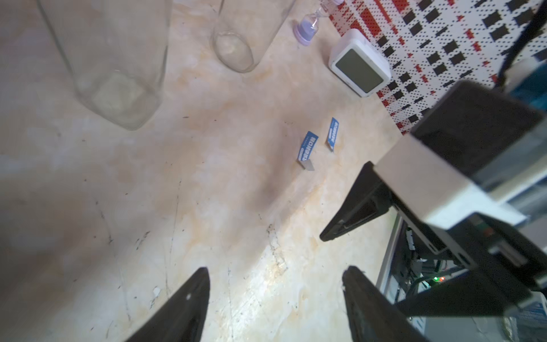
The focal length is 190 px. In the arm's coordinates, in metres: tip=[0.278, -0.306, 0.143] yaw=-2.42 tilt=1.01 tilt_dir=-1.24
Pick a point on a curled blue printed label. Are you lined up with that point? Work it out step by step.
Curled blue printed label: at (333, 131)
Where the gripper would land if lowered vertically: (211, 270)
Gap right in the image: about 0.202 m
Gap up in the image: about 0.227 m
Image right, in the arm's axes = (cos(yaw), sin(yaw)) = (cos(-2.42), sin(-2.42)) = (-0.751, -0.661)
Image up, in the arm's axes = (-sin(yaw), cos(yaw)) = (0.661, -0.751)
Move = gap right * image right + gap up * image up = 0.202 * (-0.751, -0.661) + 0.227 * (0.661, -0.751) = (-0.002, -0.304) m
Goal = tip + move = (0.278, -0.306) + (-0.002, -0.304) = (0.276, -0.610) m
Distance to move = sqrt((-0.002)^2 + (-0.304)^2) = 0.304 m
Lined up (within 0.02 m)? 0.304 >= 0.02, so no
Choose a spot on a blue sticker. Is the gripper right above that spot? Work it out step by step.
Blue sticker: at (308, 143)
Where the gripper would land if lowered vertically: (211, 270)
Gap right in the image: about 0.133 m
Gap up in the image: about 0.177 m
Image right, in the arm's axes = (cos(yaw), sin(yaw)) = (cos(-2.42), sin(-2.42)) = (-0.751, -0.661)
Image up, in the arm's axes = (-sin(yaw), cos(yaw)) = (0.661, -0.751)
Move = gap right * image right + gap up * image up = 0.133 * (-0.751, -0.661) + 0.177 * (0.661, -0.751) = (0.017, -0.221) m
Goal = tip + move = (0.278, -0.306) + (0.017, -0.221) = (0.295, -0.527) m
Distance to move = sqrt(0.017^2 + (-0.221)^2) = 0.222 m
Lined up (within 0.02 m)? 0.222 >= 0.02, so no
